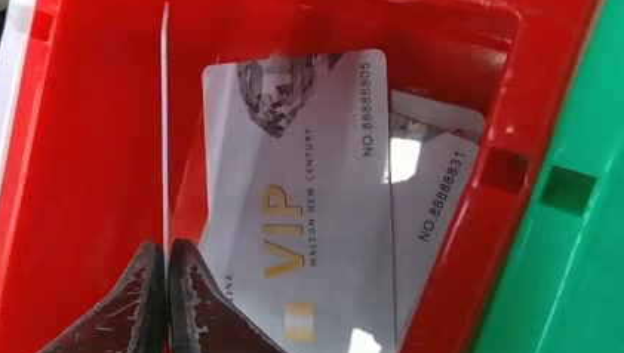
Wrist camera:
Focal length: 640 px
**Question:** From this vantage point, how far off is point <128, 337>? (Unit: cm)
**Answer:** 8.5 centimetres from the camera.

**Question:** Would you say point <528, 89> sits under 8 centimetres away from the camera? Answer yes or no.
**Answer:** No.

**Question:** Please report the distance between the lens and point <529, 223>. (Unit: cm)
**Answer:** About 11.5 centimetres from the camera.

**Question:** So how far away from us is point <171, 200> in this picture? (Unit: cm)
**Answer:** It's 20.9 centimetres away.

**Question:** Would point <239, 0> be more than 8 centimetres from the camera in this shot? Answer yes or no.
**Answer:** Yes.

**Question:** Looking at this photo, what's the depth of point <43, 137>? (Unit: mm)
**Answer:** That's 156 millimetres.

